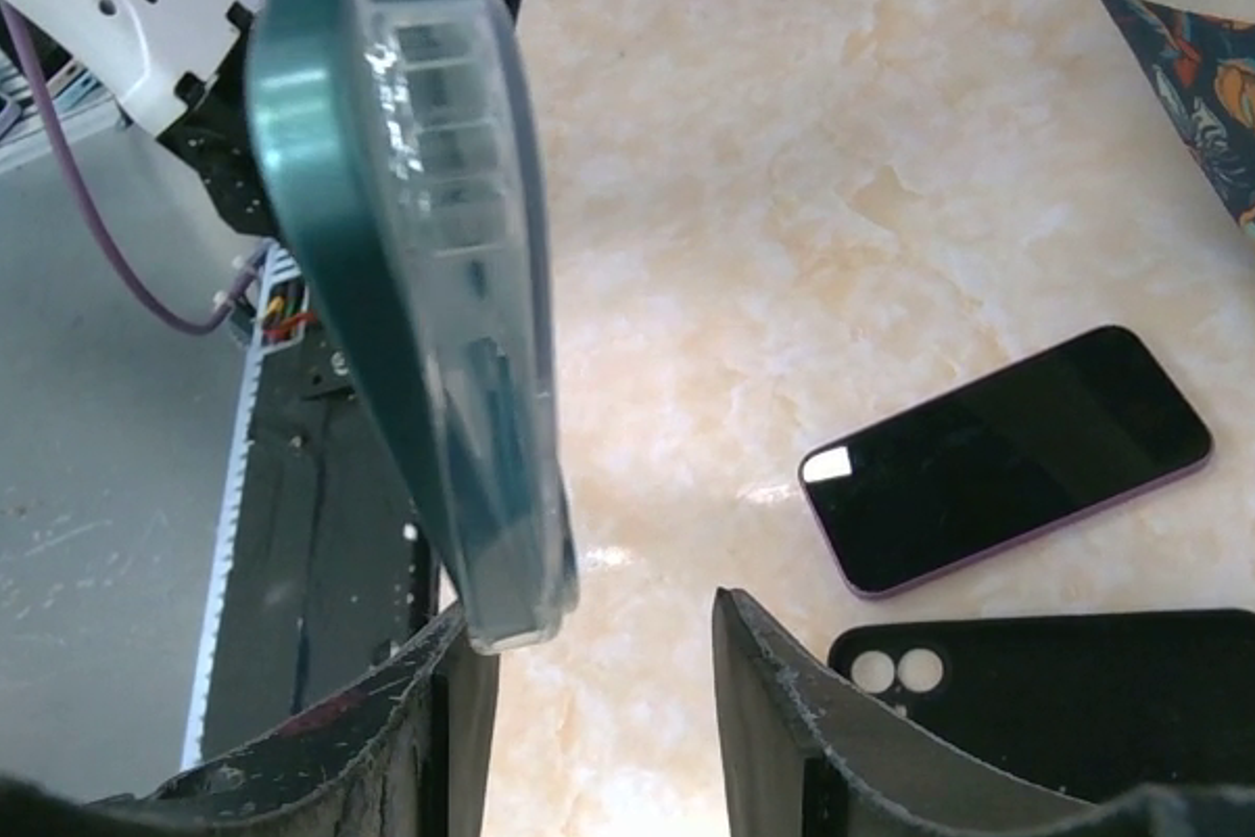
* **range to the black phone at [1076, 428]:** 35.4 centimeters
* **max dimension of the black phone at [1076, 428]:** 14.6 centimeters
